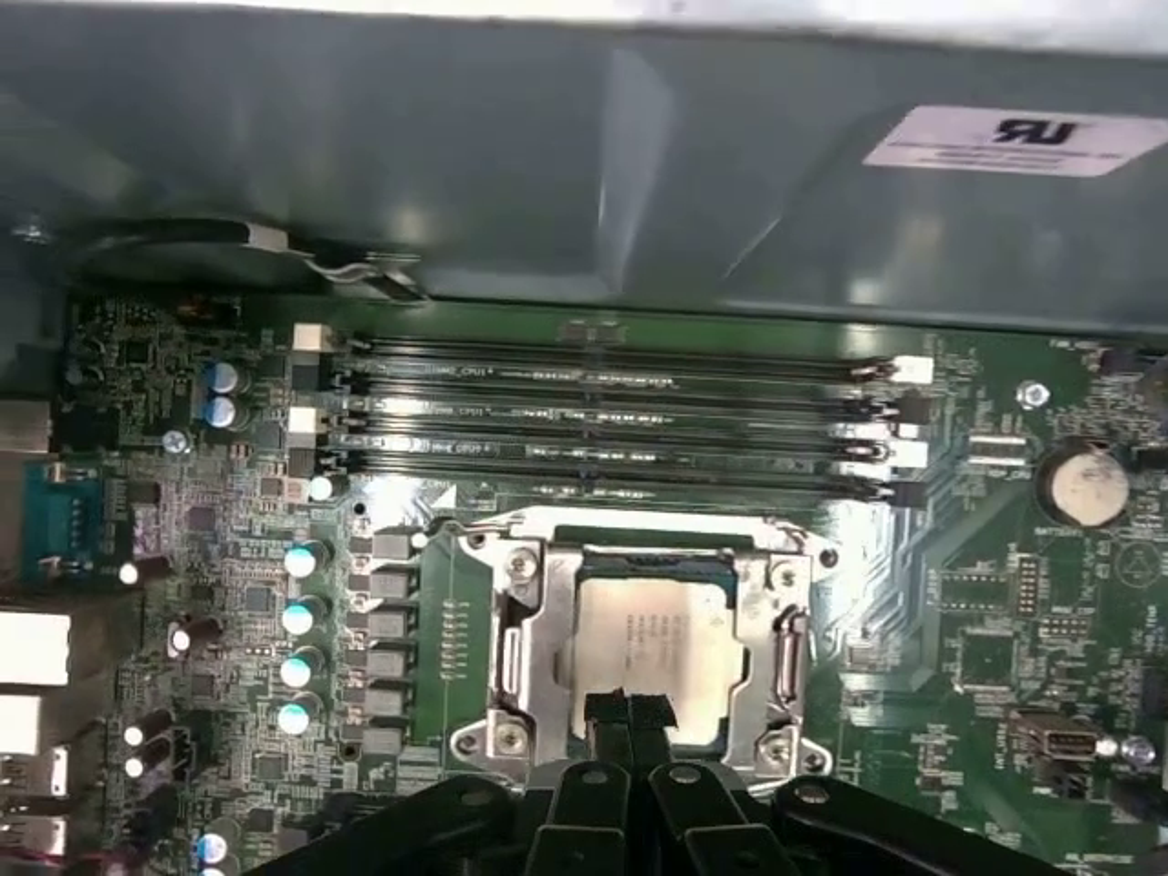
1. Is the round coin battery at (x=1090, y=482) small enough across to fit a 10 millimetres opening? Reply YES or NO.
NO
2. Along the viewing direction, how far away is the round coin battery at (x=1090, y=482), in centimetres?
That's 18.9 centimetres.
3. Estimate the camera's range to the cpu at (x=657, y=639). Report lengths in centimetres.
Roughly 18.9 centimetres from the viewpoint.
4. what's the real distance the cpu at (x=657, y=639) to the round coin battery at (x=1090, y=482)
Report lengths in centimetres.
About 12.2 centimetres apart.
